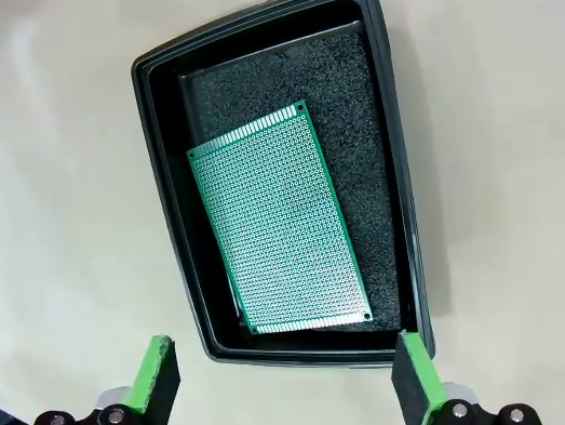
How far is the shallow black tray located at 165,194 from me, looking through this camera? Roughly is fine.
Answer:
21 cm
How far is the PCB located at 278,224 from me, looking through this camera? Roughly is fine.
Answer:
21 cm
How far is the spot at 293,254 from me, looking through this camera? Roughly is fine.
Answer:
21 cm
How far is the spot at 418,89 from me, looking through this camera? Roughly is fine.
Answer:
18 cm
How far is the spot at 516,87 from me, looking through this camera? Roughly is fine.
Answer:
16 cm
